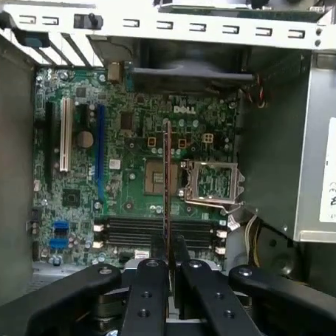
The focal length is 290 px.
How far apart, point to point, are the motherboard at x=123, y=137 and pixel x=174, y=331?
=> 28.9cm
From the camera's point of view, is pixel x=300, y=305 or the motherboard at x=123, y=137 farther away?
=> The motherboard at x=123, y=137
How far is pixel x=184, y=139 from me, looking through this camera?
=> 35.2cm
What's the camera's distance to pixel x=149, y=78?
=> 23.0cm
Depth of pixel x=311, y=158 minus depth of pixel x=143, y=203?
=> -13.8cm
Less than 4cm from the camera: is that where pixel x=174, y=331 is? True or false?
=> False
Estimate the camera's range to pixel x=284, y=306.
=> 10.1cm
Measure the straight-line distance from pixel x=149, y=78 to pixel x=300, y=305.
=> 18.6cm
